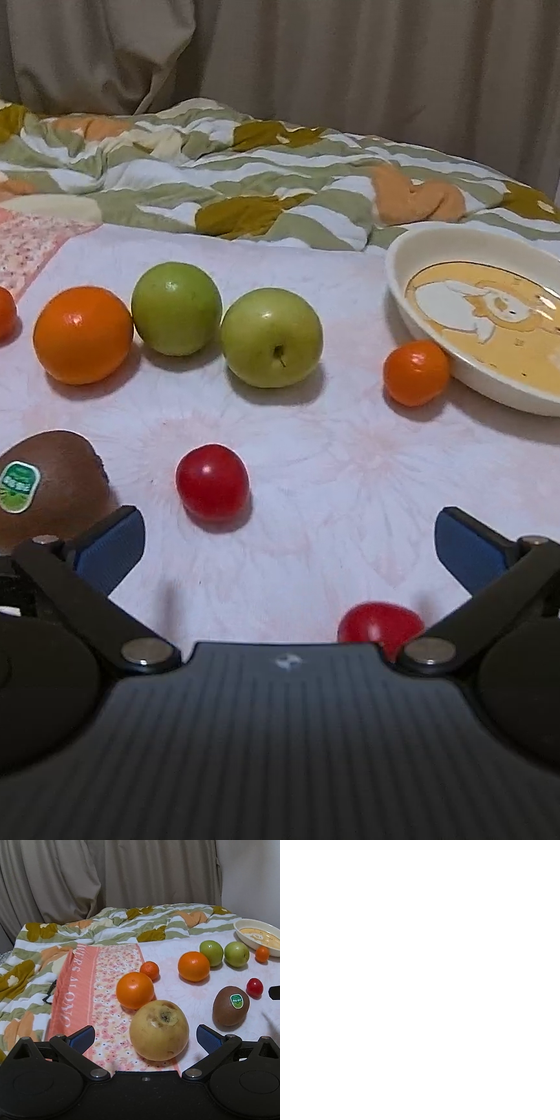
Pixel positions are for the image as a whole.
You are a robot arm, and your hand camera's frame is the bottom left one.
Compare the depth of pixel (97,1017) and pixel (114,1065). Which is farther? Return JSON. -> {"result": "pixel (97,1017)"}
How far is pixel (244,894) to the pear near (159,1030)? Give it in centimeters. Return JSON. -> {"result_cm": 135.6}
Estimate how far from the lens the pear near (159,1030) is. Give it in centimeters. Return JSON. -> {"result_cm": 15.4}
